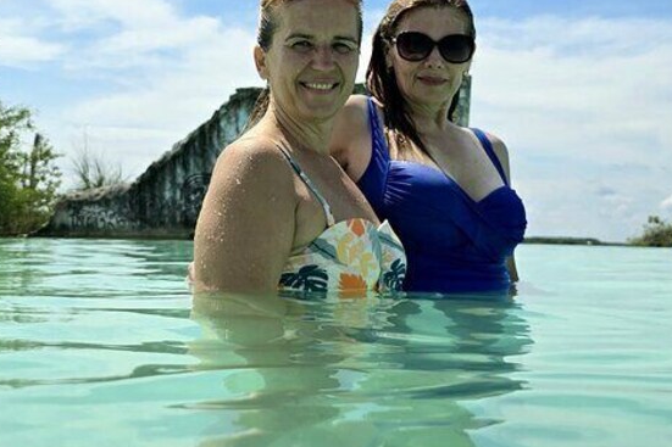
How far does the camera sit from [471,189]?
411 centimetres

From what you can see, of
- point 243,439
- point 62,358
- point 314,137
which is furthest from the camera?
point 314,137

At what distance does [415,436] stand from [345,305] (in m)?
1.67

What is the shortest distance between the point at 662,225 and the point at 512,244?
2331cm

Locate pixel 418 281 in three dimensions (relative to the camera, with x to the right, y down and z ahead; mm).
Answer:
(362, 255, 4093)

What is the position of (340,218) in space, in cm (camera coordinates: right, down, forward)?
(2, -2, 327)

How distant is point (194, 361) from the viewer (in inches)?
91.7

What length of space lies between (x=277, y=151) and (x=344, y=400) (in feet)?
4.18

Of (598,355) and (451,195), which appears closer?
(598,355)

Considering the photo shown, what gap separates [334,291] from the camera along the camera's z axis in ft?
10.9

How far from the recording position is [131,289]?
485cm

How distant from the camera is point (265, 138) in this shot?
3.07 metres

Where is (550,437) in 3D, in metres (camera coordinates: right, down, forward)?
(0.38, 0.38, 1.69)

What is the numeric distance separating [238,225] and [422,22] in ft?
5.20

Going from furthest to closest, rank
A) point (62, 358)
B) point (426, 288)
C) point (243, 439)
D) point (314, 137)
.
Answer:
point (426, 288) → point (314, 137) → point (62, 358) → point (243, 439)

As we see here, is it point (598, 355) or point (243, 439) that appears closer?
point (243, 439)

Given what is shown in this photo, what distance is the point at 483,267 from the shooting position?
421 cm

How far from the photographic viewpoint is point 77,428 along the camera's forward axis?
65.4 inches

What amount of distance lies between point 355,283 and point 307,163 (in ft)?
1.56

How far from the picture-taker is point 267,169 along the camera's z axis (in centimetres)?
293

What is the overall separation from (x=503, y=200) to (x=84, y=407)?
2.64 m

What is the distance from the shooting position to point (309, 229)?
3136mm

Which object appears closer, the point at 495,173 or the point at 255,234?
the point at 255,234
